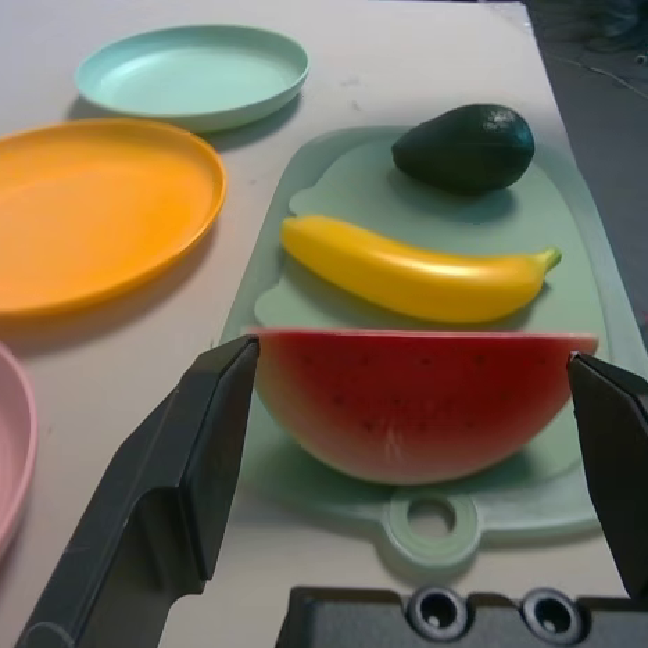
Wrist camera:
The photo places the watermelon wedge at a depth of 20 centimeters.
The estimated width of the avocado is 6 centimeters.
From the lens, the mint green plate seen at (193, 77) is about 50 centimeters away.
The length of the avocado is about 9 centimeters.
